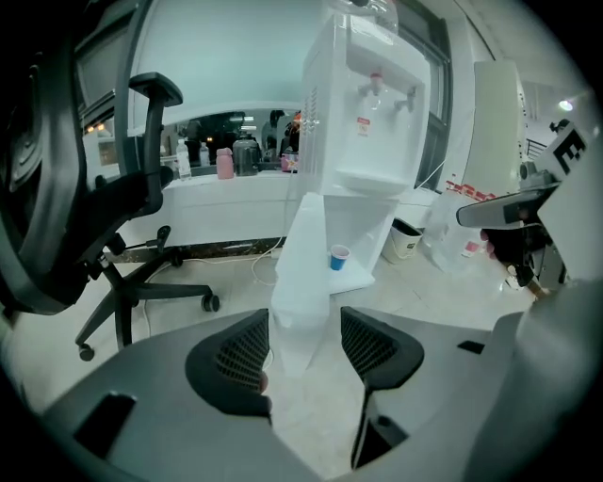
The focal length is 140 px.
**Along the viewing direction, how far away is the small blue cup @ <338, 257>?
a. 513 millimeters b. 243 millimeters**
a

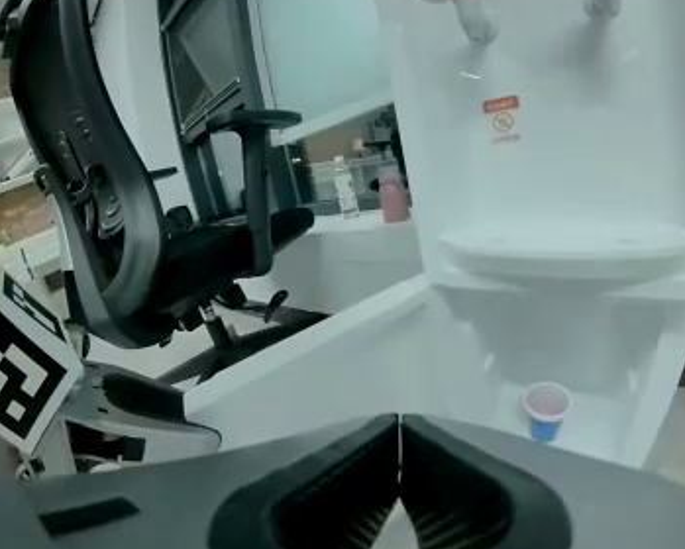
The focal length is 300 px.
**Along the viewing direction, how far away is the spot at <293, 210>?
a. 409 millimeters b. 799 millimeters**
b

